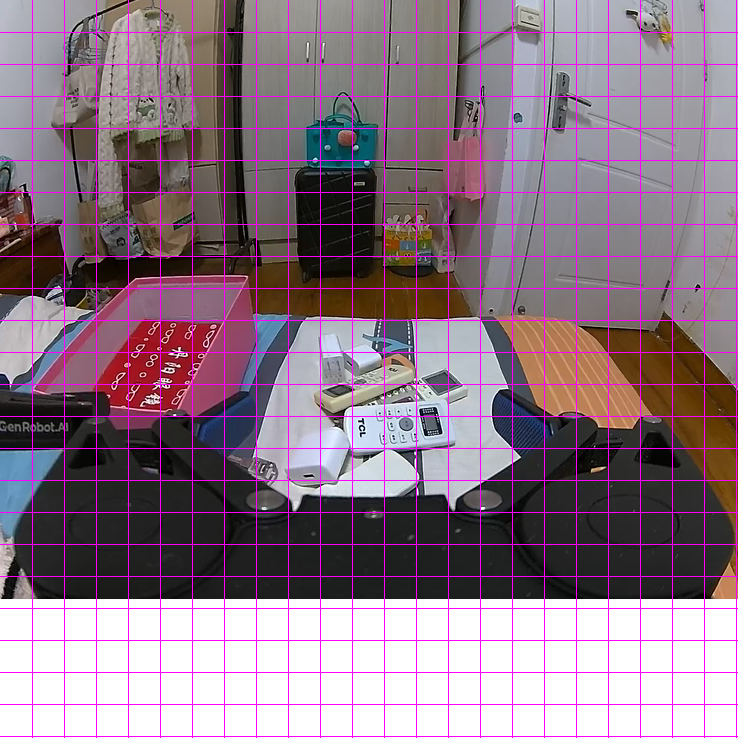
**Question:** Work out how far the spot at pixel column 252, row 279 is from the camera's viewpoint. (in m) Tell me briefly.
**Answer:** Its depth is about 1.8 metres.

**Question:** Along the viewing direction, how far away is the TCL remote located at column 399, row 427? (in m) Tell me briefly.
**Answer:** 0.4 metres.

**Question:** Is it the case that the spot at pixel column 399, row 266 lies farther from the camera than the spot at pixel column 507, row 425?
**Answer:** Yes.

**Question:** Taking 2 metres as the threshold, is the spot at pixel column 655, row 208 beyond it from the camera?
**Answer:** No.

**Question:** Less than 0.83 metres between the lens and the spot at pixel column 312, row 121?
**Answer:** No.

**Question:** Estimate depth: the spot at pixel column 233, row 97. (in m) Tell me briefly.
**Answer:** Looks like 1.6 metres.

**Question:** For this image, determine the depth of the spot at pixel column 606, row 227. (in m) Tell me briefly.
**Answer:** Around 1.3 metres.

